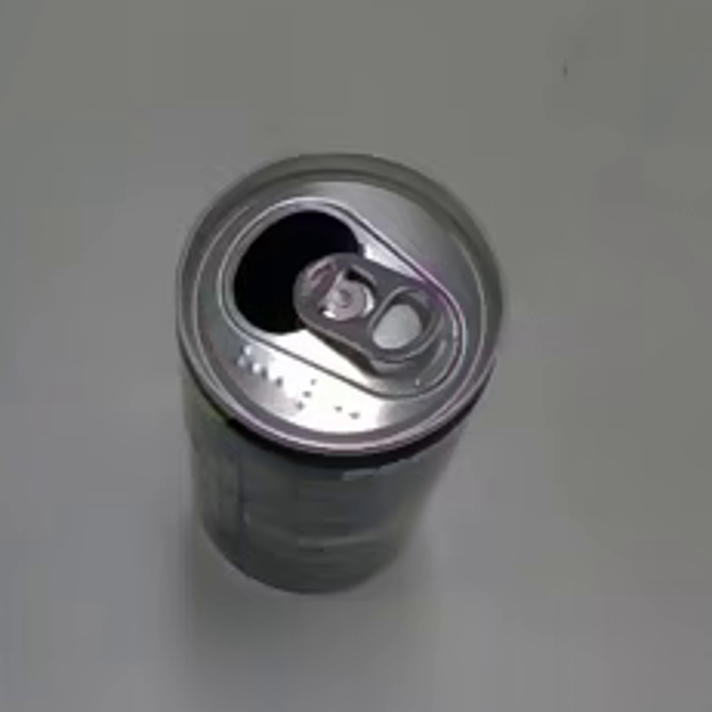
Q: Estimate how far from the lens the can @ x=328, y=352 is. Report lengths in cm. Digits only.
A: 18.6
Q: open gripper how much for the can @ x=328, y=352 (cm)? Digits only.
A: 4.8
